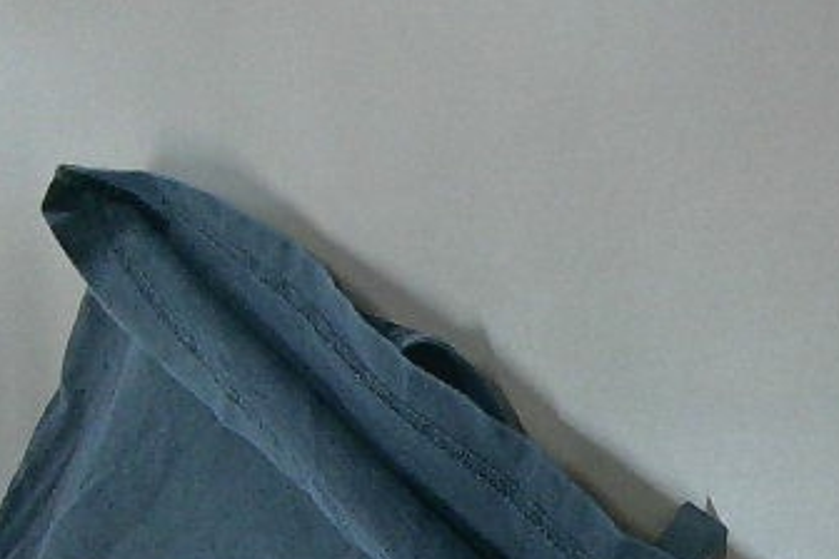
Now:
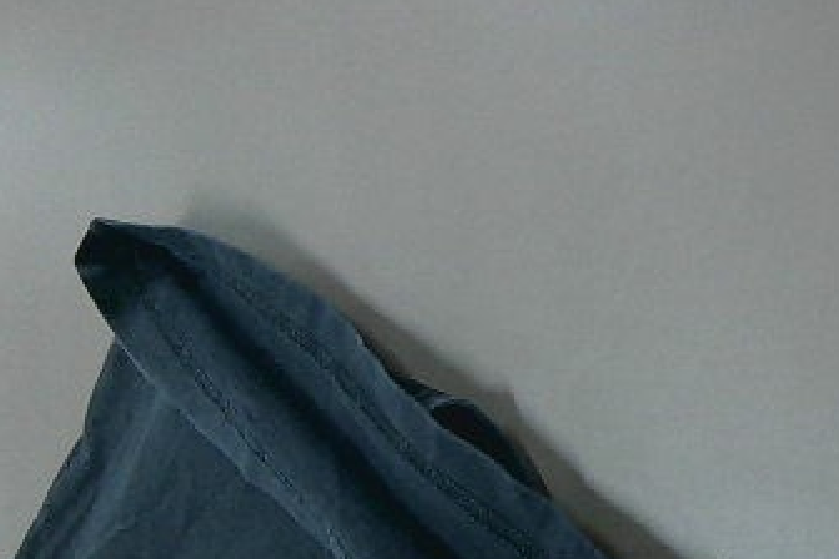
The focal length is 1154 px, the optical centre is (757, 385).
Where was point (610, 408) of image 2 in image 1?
[583, 341]
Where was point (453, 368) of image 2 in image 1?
[424, 306]
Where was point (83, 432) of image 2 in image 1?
[60, 383]
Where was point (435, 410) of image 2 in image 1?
[407, 349]
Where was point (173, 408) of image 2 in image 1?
[148, 355]
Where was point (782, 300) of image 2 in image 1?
[752, 227]
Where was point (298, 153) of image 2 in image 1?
[263, 93]
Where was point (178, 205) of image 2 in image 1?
[144, 149]
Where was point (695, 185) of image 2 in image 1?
[662, 112]
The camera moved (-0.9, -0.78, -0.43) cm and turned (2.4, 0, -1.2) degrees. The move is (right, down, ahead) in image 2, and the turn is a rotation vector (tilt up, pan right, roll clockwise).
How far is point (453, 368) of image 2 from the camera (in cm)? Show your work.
Match in image 1: (424, 306)
Lens distortion: small
With the camera's turn undone = (424, 306) rotated by (-2.4, 0, 1.2) degrees = (426, 348)
Parallax in x = 426 - 453 = -27 px
Pixels from centre = 426 - 757 = -331 px
Depth = (focal length · move right - pixels from centre · move ahead) / parallax = (1154 · (-0.9) - (-331) · (-0.43)) / (-27) = (-1038.6 - 142.33) / (-27) = -1180.93 / (-27) = 43.7 cm
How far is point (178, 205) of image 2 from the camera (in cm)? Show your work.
Match in image 1: (144, 149)
Lens distortion: small
With the camera's turn undone = (144, 149) rotated by (-2.4, 0, 1.2) degrees = (153, 186)
Parallax in x = 153 - 178 = -25 px
Pixels from centre = 153 - 757 = -604 px
Depth = (focal length · move right - pixels from centre · move ahead) / parallax = (1154 · (-0.9) - (-604) · (-0.43)) / (-25) = (-1038.6 - 259.72) / (-25) = -1298.32 / (-25) = 51.9 cm
